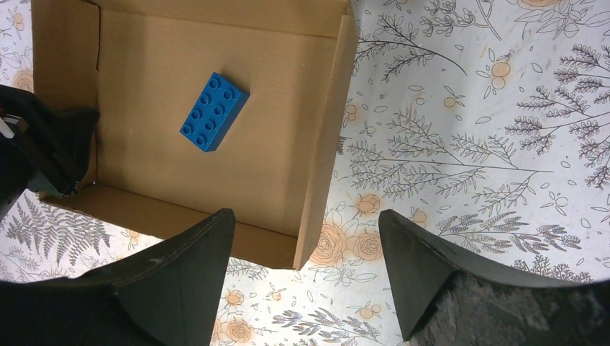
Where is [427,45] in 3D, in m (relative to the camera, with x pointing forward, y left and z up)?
(0.245, -0.095, 0.104)

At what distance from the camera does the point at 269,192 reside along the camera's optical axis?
29.6cm

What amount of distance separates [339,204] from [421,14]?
168 mm

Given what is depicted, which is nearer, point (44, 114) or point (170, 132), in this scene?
point (44, 114)

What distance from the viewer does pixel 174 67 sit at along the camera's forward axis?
0.297 metres

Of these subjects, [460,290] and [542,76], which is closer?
[460,290]

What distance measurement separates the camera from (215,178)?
0.307 meters

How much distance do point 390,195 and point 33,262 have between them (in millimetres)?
440

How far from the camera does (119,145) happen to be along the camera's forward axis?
0.325 m

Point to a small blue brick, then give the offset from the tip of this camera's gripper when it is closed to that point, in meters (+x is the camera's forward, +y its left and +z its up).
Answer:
(214, 110), offset (0.123, 0.082, 0.076)

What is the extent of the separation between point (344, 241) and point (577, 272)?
189mm

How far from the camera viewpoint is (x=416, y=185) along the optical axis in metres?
0.265

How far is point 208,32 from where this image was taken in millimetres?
284

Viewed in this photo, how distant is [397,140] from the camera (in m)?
0.262

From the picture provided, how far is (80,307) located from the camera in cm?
5.0

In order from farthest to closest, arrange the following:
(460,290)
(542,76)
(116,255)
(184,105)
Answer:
(116,255) > (184,105) > (542,76) > (460,290)

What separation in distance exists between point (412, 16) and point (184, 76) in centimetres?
21.0

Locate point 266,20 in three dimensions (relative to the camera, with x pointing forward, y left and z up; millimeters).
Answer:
(258, 35, 130)
